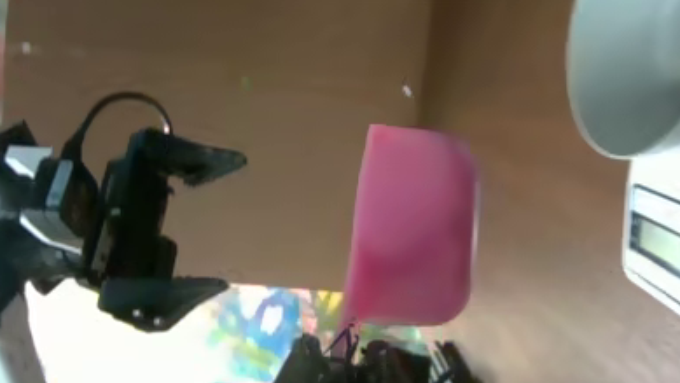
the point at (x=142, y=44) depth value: 40.4 in.
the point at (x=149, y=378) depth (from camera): 110.1 in.
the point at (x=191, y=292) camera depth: 15.2 in.
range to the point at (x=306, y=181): 42.8 in.
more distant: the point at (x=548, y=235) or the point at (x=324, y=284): The point at (x=324, y=284).
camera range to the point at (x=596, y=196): 16.6 in.
